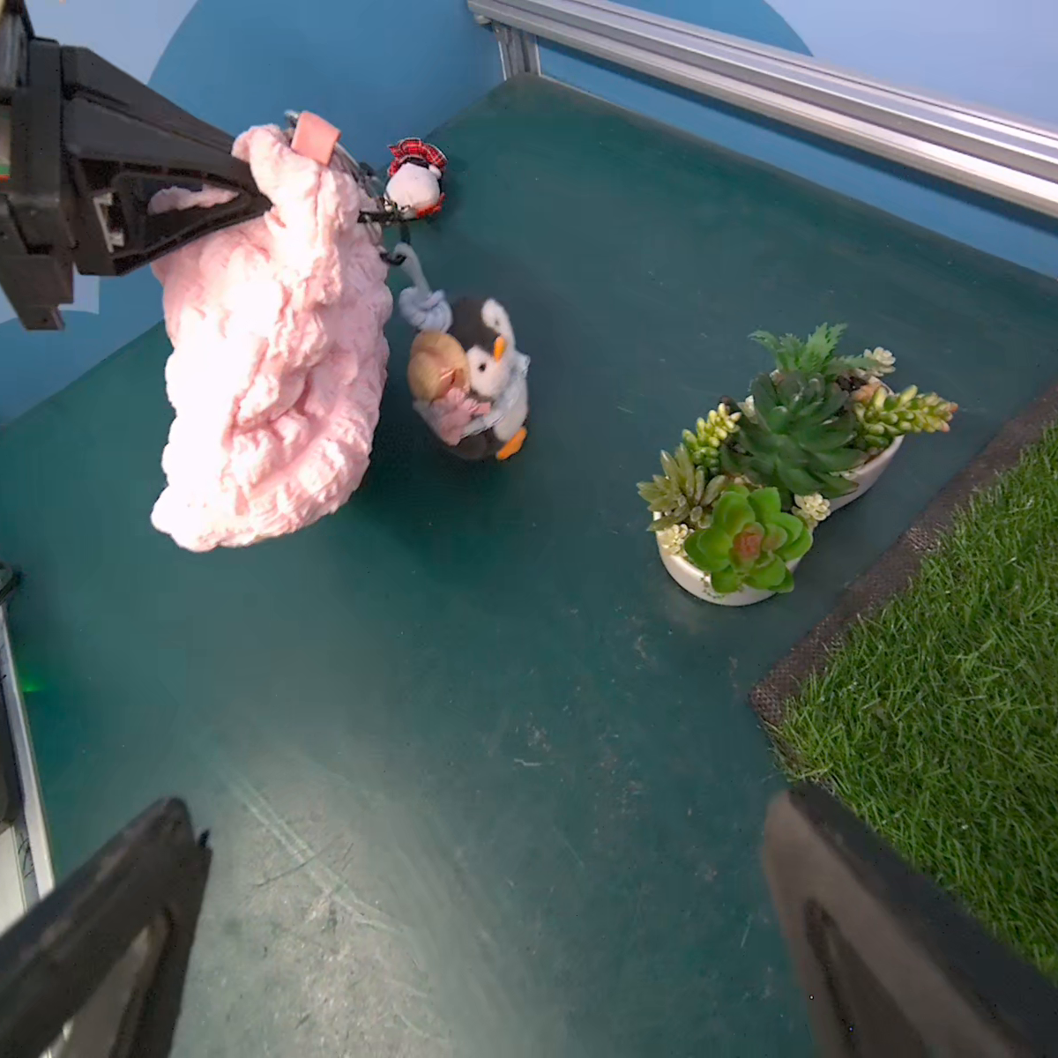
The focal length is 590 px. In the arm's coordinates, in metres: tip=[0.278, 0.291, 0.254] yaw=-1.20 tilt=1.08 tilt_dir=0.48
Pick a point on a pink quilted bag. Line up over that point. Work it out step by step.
Pink quilted bag: at (263, 368)
Where the gripper would land: (582, 917)
Gap right in the image: about -0.094 m
Gap up in the image: about 0.159 m
Image right, in the arm's axes = (cos(yaw), sin(yaw)) = (cos(-1.20), sin(-1.20)) = (0.362, -0.932)
Image up, in the arm's axes = (-sin(yaw), cos(yaw)) = (0.932, 0.362)
Move = gap right * image right + gap up * image up = -0.094 * (0.362, -0.932) + 0.159 * (0.932, 0.362) = (0.114, 0.145) m
Goal = tip + move = (0.278, 0.291) + (0.114, 0.145) = (0.392, 0.436) m
Length of the move = sqrt(0.114^2 + 0.145^2) = 0.184 m
Lined up to begin with (within 0.02 m)? 0.184 >= 0.02, so no
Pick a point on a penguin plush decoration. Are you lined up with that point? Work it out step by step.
Penguin plush decoration: at (479, 376)
Where the gripper would land: (582, 917)
Gap right in the image: about -0.031 m
Gap up in the image: about 0.256 m
Image right, in the arm's axes = (cos(yaw), sin(yaw)) = (cos(-1.20), sin(-1.20)) = (0.362, -0.932)
Image up, in the arm's axes = (-sin(yaw), cos(yaw)) = (0.932, 0.362)
Move = gap right * image right + gap up * image up = -0.031 * (0.362, -0.932) + 0.256 * (0.932, 0.362) = (0.227, 0.122) m
Goal = tip + move = (0.278, 0.291) + (0.227, 0.122) = (0.505, 0.413) m
Length of the move = sqrt(0.227^2 + 0.122^2) = 0.258 m
Lined up (within 0.02 m)? 0.258 >= 0.02, so no
